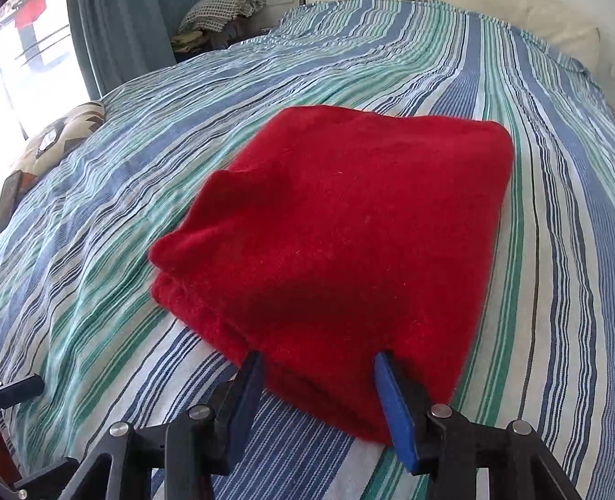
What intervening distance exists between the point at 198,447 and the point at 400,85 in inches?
18.69

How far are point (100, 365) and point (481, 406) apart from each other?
218mm

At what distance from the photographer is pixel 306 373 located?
107mm

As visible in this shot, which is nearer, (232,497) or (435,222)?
(232,497)

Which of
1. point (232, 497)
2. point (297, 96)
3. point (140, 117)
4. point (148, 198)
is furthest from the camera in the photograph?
point (140, 117)

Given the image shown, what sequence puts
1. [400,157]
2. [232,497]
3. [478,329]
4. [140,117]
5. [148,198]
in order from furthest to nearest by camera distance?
[140,117] → [148,198] → [400,157] → [478,329] → [232,497]

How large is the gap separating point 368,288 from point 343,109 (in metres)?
0.19

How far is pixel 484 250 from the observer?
126mm

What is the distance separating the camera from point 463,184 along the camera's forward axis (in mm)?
147

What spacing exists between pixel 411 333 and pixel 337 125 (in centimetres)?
16.9

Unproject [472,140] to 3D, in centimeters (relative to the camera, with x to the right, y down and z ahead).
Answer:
(12.6, -8.9, 18.1)

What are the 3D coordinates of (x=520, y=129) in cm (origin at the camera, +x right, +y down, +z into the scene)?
(26.5, -16.5, 26.0)

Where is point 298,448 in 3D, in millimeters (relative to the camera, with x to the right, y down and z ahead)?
(-5, 84, 99)

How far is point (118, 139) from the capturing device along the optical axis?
0.38 m

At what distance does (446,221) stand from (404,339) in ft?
0.22

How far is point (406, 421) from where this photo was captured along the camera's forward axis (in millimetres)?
66

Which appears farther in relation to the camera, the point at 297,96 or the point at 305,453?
the point at 297,96

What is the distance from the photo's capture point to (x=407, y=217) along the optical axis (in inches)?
5.30

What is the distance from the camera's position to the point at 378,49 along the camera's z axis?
66.4 cm

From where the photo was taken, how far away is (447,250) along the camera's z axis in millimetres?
123

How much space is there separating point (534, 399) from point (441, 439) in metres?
0.09

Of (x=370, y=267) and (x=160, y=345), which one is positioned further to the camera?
(x=160, y=345)

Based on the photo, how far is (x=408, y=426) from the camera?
2.50 inches
